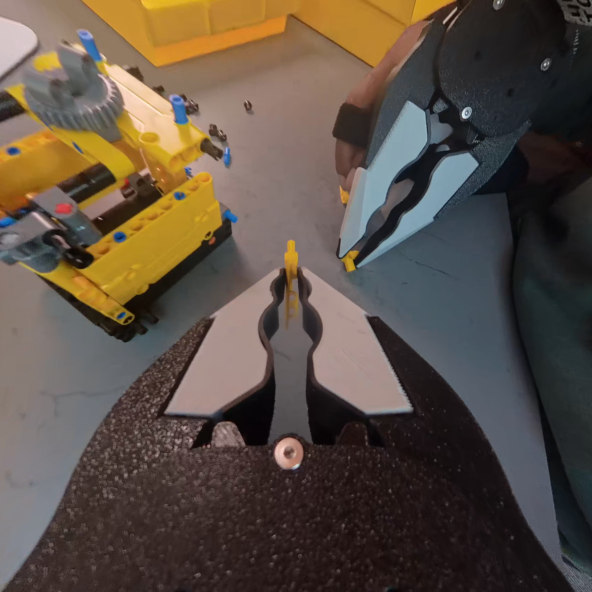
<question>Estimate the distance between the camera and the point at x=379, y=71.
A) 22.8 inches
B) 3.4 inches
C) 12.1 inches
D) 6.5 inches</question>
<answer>D</answer>
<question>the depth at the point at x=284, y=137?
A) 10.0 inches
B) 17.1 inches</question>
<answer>A</answer>
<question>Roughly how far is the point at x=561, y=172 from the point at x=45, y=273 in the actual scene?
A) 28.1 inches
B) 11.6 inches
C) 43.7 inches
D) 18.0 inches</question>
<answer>D</answer>
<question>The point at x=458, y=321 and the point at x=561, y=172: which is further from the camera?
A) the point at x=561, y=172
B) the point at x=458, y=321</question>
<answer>A</answer>
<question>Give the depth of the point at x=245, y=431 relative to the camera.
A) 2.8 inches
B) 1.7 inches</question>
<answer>A</answer>
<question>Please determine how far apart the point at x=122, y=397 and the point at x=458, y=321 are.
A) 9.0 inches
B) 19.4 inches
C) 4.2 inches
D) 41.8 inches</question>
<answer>A</answer>
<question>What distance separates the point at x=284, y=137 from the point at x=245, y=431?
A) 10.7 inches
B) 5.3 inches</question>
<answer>A</answer>
